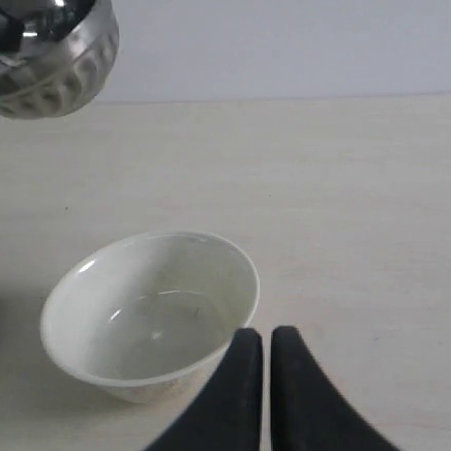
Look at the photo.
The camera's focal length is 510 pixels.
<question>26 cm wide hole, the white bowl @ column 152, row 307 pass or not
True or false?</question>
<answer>True.</answer>
